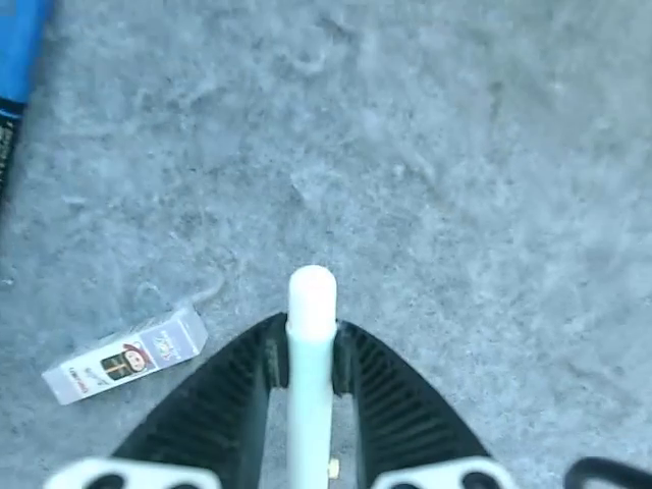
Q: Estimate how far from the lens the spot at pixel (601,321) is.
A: From the lens, the spot at pixel (601,321) is about 0.181m away.
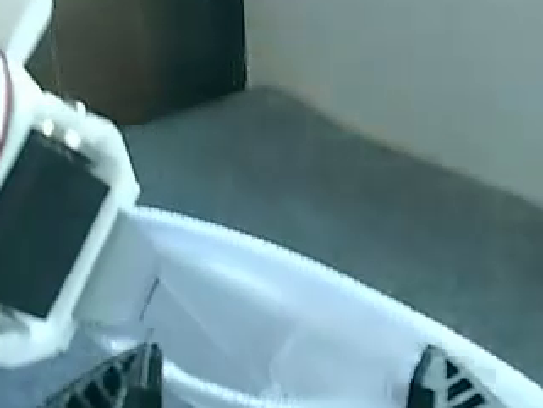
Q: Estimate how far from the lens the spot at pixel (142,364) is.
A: From the lens, the spot at pixel (142,364) is about 0.121m away.
